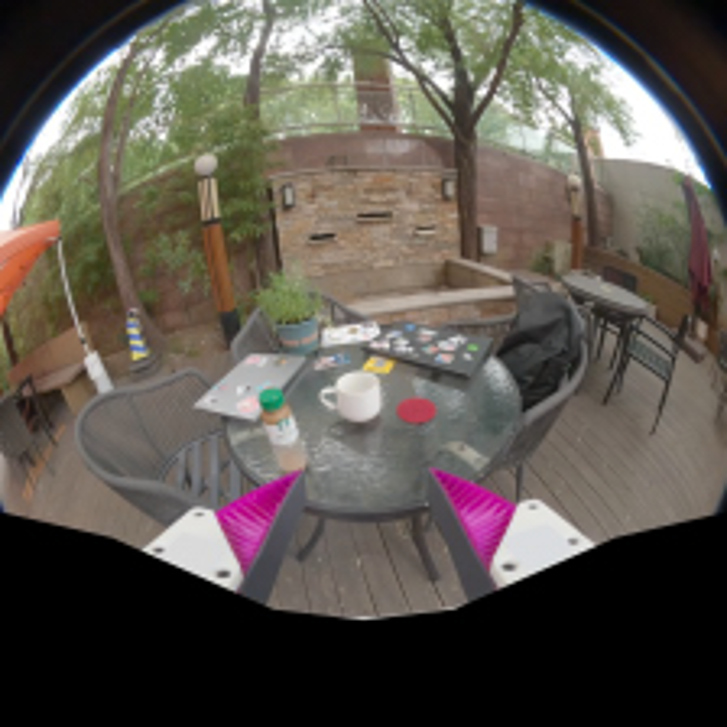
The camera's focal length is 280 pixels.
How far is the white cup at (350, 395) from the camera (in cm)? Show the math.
Actual span: about 10.6 cm
Opposite edges: (350, 374), (350, 420)
Apparent span = 420 - 374 = 46 px
Distance from the camera = focal length * actual span / apparent span = 280 * 10.6 / 46 = 64.5 cm
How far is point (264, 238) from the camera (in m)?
3.195
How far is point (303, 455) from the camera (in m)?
0.557
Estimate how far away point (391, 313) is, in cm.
221.5
